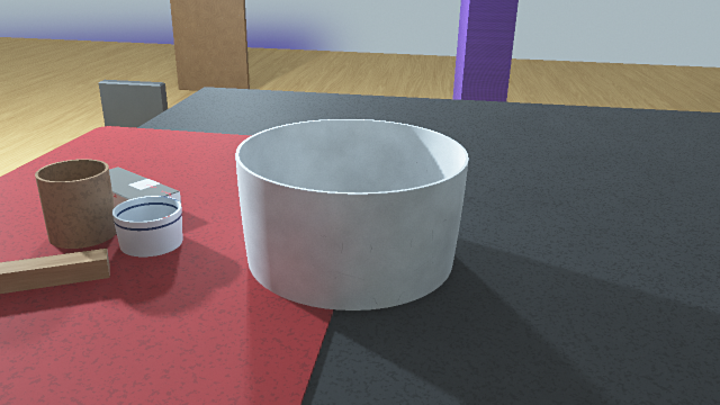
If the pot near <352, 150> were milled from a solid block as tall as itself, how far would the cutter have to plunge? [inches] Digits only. 3
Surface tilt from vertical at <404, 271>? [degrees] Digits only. 4
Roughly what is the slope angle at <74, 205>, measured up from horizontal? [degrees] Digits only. 90
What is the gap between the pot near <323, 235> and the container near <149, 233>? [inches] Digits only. 2
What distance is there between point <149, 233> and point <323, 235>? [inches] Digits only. 6
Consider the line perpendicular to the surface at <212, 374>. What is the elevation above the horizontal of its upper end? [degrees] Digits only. 90
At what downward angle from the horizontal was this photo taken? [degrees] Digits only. 23
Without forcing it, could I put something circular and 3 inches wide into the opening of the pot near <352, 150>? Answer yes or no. Yes.
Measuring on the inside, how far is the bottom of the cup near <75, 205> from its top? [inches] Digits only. 2
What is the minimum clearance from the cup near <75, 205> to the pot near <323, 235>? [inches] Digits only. 4
